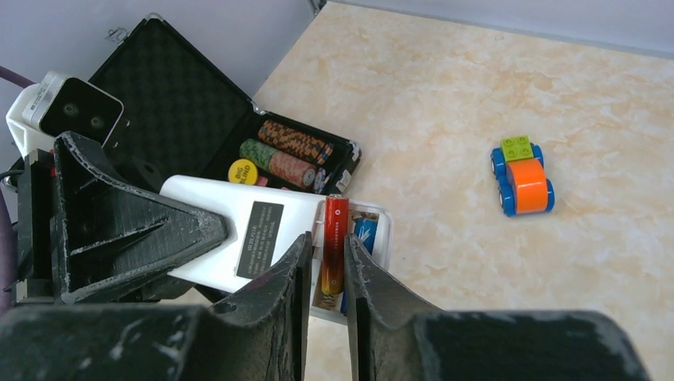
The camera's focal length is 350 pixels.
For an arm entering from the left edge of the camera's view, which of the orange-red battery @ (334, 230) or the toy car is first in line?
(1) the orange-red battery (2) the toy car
(1)

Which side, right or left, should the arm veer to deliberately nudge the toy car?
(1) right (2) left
(1)

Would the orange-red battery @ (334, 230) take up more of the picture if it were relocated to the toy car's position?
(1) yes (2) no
(2)

